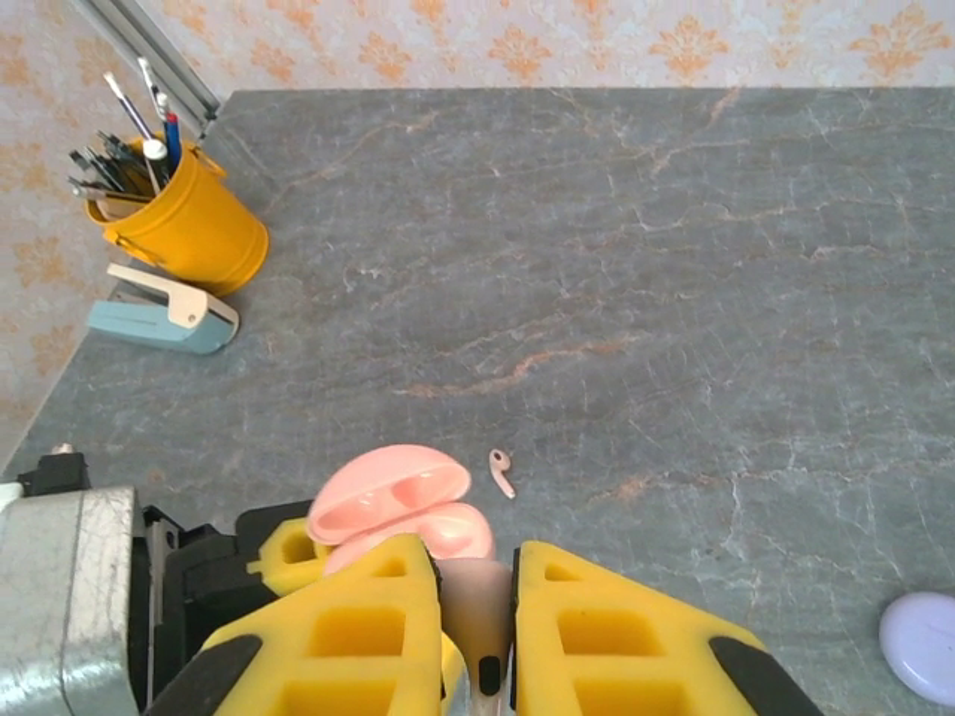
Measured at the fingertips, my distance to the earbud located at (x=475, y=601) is 0.6 centimetres.
